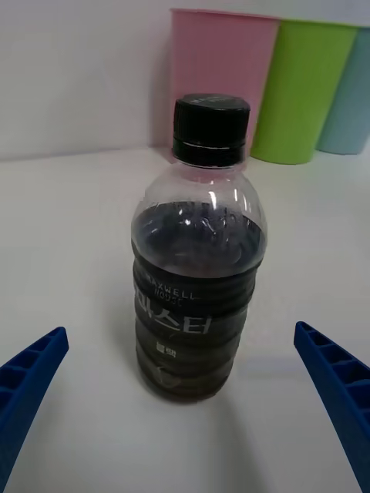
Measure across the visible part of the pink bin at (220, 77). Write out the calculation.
Actual span ~ 14.9 cm
Edge pixels: (168, 76), (263, 85)
Apparent span = sqrt((263 - 168)**2 + (85 - 76)**2) = 95 px
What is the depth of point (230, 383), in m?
0.215
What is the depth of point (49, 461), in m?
0.172
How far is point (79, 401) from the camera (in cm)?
19.9
